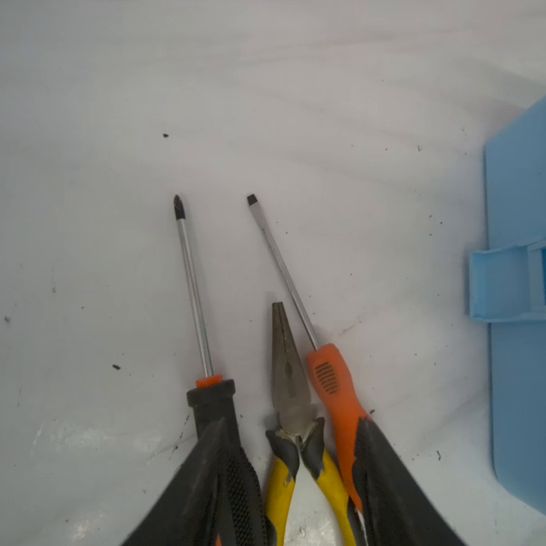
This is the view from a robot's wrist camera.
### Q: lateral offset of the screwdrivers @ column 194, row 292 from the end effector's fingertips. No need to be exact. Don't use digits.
six centimetres left

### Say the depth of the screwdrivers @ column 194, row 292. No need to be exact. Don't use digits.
eighteen centimetres

